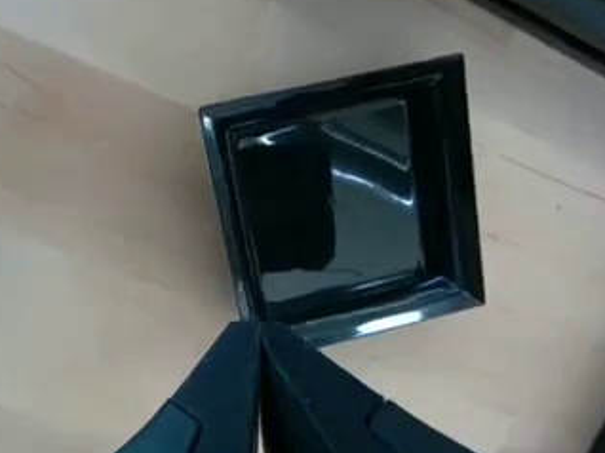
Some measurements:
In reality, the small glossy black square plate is 6.1 centimeters wide.
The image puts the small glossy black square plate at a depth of 15.7 centimeters.
